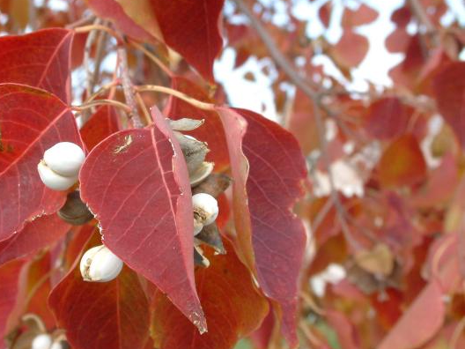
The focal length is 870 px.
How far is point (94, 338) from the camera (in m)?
0.192
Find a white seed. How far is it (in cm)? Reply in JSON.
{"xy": [99, 264], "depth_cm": 16.5}
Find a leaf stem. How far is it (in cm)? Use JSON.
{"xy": [177, 95], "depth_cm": 18.5}
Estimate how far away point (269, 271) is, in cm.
17.3
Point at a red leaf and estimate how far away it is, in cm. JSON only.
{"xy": [268, 204], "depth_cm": 18.5}
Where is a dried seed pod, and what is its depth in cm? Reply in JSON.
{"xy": [192, 151], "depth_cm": 16.2}
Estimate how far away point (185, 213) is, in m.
0.147
